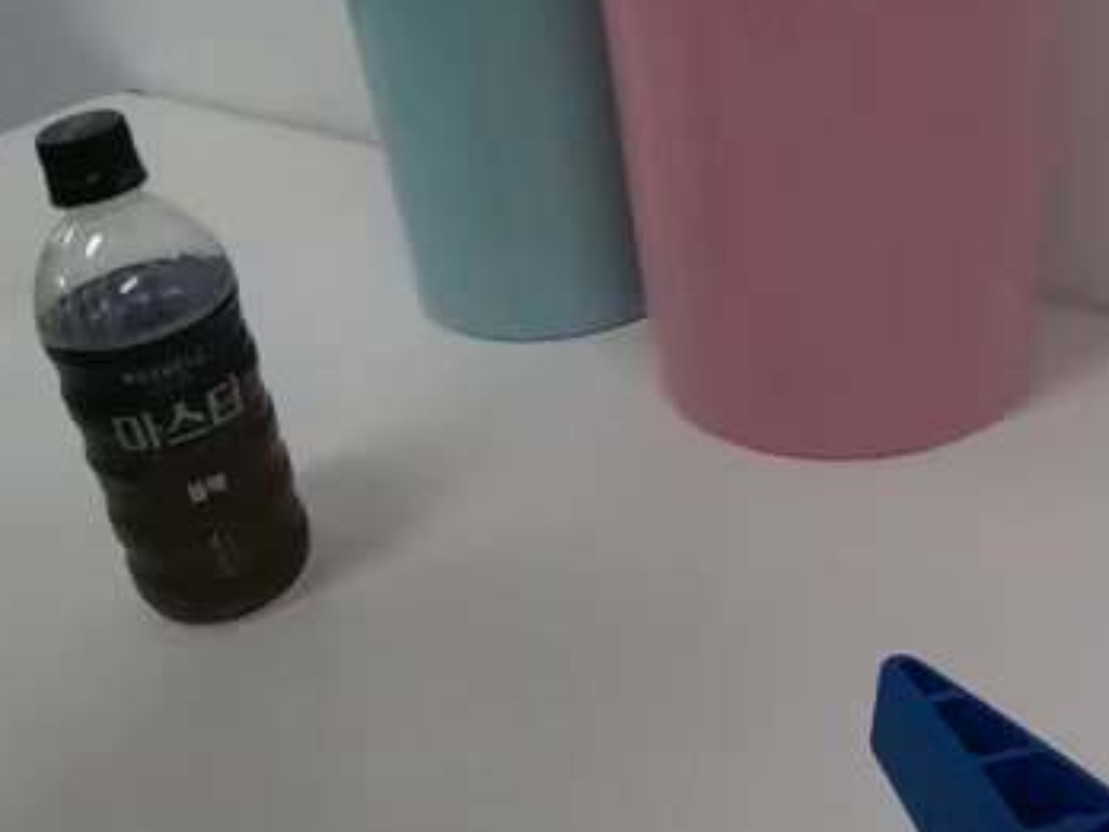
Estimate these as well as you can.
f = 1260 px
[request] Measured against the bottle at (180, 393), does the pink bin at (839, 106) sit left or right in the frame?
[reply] Right
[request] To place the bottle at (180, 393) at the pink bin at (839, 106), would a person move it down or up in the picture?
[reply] Up
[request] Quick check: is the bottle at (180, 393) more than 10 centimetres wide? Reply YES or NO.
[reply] NO
